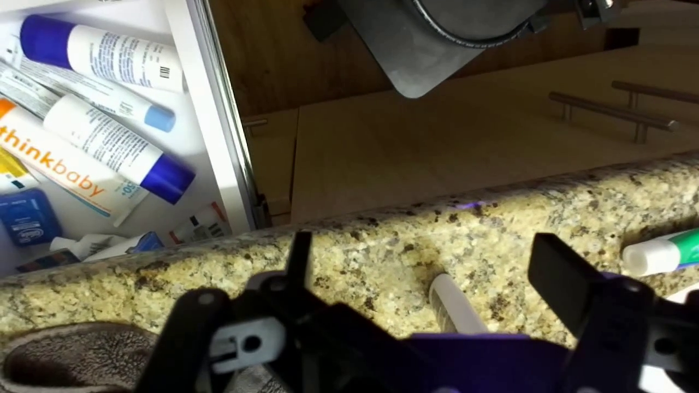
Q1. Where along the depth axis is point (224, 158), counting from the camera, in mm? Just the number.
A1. 328

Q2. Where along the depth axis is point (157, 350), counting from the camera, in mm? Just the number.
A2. 89

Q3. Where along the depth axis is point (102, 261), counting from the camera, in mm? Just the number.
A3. 309

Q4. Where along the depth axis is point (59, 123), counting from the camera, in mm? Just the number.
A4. 330

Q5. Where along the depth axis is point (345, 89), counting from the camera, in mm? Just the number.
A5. 1082

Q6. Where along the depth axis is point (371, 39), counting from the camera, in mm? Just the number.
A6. 356

